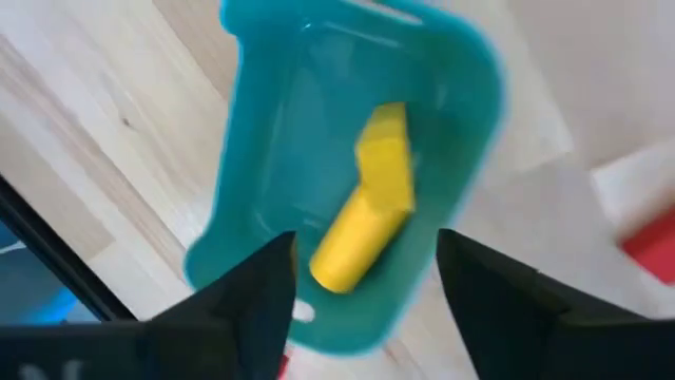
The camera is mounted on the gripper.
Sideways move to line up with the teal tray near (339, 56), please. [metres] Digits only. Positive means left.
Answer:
0.009
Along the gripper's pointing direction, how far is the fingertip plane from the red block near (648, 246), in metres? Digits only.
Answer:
0.052
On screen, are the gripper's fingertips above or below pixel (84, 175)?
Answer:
below
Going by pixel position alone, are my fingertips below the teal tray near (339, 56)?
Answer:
yes
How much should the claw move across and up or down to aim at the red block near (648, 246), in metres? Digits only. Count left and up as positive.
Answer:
-0.145, -0.030
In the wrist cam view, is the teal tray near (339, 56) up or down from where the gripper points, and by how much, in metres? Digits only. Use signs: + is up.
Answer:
0.057
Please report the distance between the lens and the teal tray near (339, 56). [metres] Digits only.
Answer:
0.167
